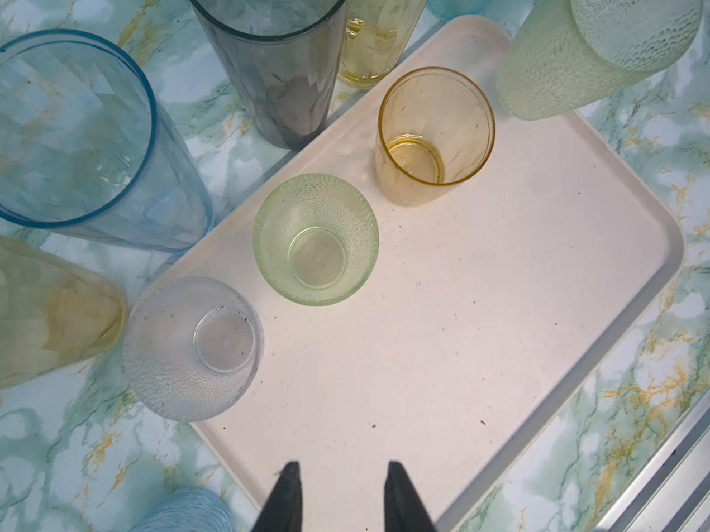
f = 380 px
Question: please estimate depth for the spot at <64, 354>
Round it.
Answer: 21 centimeters

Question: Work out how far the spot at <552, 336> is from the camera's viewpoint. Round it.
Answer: 30 centimeters

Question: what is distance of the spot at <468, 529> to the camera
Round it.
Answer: 28 centimeters

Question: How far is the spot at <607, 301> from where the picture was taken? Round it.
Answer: 31 centimeters

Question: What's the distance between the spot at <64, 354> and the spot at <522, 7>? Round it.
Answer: 43 centimeters

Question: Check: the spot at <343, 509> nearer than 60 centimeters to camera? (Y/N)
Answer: Y

